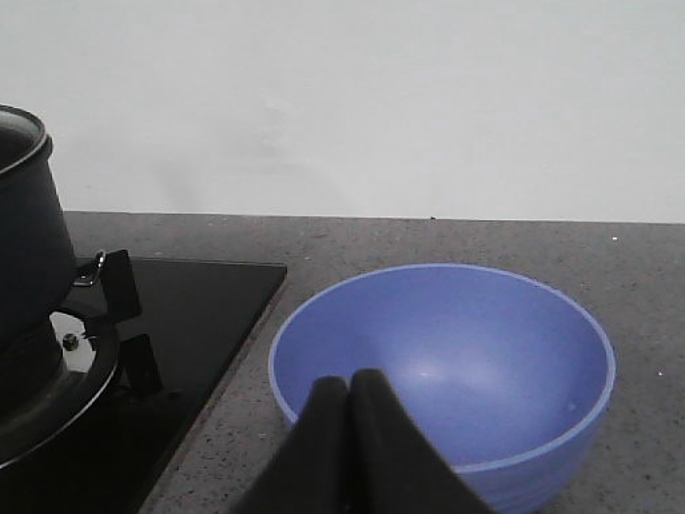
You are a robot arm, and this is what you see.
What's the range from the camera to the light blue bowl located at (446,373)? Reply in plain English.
Maybe 14.2 in.

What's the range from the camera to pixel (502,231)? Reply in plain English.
Maybe 21.4 in.

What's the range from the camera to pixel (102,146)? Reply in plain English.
Maybe 24.5 in.

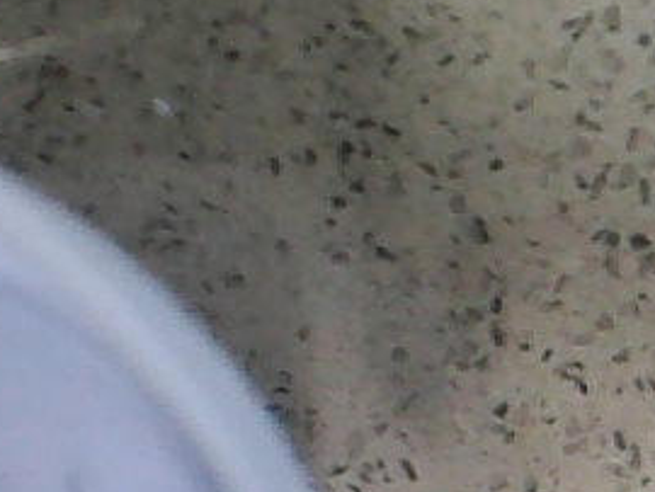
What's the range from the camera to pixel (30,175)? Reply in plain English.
Maybe 6.6 in.

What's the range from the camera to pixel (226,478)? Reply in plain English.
Maybe 5.6 in.

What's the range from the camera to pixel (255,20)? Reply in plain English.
Maybe 6.3 in.

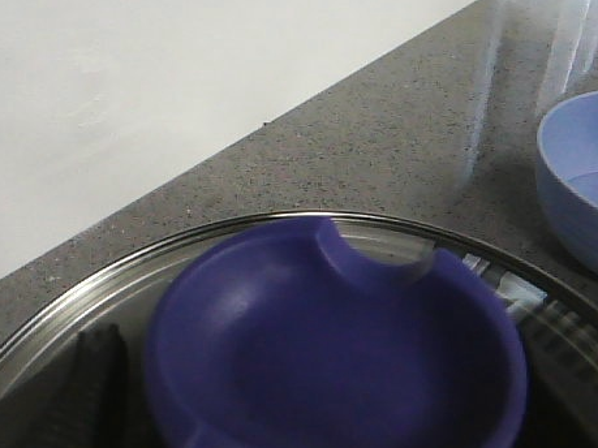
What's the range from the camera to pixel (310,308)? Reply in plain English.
Maybe 4.6 in.

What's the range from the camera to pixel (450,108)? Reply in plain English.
Maybe 20.3 in.

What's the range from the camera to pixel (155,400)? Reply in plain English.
Maybe 3.9 in.

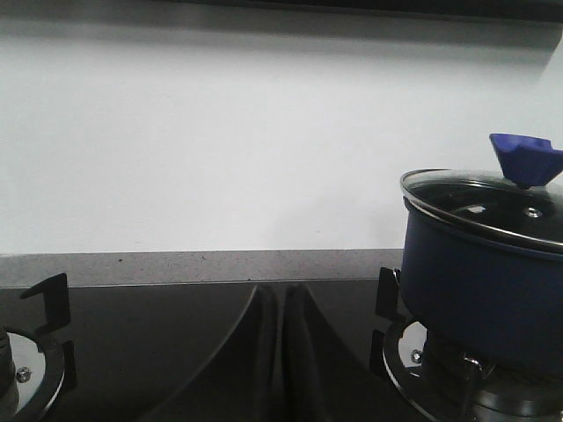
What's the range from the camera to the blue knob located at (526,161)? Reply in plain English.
Maybe 11.5 in.

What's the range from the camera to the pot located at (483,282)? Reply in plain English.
Maybe 10.7 in.

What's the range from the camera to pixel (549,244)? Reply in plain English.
Maybe 9.6 in.

